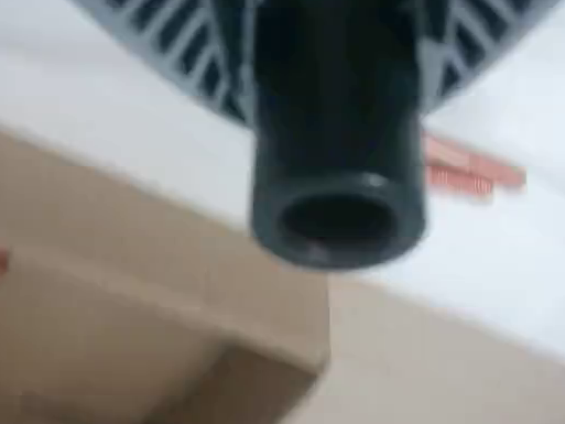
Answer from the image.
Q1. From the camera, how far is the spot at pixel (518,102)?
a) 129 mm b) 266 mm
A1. b) 266 mm

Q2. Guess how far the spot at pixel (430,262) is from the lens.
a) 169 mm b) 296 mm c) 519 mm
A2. b) 296 mm

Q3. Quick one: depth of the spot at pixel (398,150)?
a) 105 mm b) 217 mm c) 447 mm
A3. a) 105 mm

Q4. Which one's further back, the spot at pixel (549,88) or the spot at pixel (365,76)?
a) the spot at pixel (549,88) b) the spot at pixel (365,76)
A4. a) the spot at pixel (549,88)

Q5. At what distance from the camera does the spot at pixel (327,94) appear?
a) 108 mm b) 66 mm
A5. a) 108 mm

